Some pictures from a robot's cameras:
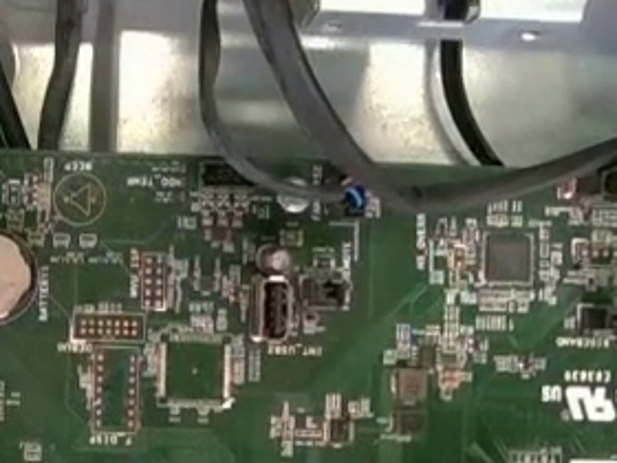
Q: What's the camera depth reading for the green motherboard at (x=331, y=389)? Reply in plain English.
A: The depth is 20.9 cm.
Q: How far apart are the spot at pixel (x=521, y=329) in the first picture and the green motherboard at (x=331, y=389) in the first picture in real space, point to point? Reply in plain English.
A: About 4.8 cm, straight-line.
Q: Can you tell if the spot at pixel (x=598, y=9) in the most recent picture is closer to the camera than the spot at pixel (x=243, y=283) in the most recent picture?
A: No
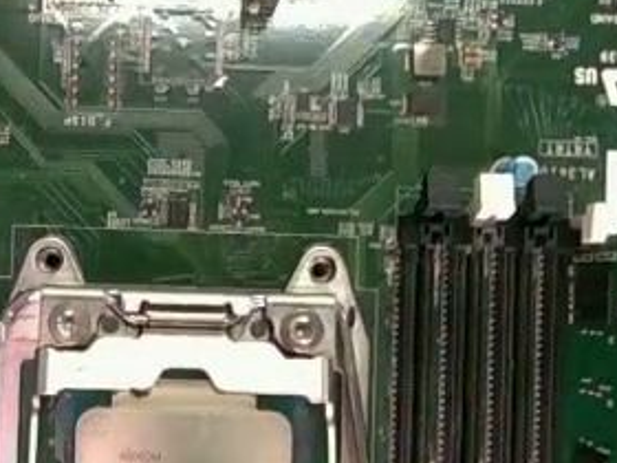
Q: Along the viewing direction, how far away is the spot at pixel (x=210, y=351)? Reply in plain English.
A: Somewhere near 17.2 cm.
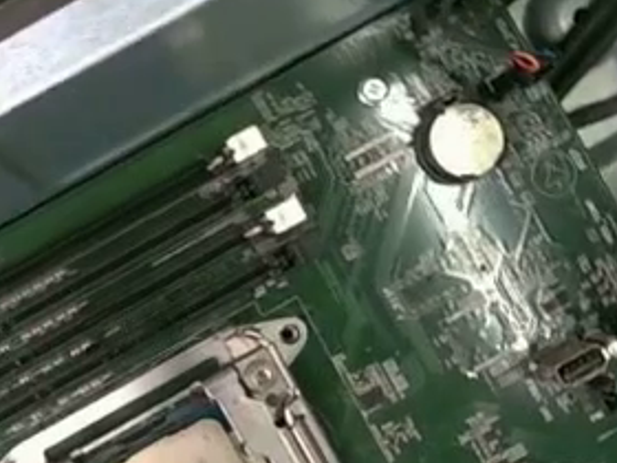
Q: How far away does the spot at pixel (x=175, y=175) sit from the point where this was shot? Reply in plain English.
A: Around 23.1 cm.
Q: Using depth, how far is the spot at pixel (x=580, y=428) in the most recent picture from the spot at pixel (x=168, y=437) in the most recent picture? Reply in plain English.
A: Roughly 11.3 cm.
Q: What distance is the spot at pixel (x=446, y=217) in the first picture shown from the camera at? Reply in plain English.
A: I'd estimate 21.8 cm.
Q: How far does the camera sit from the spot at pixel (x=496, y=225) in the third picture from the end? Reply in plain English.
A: 22.0 cm.
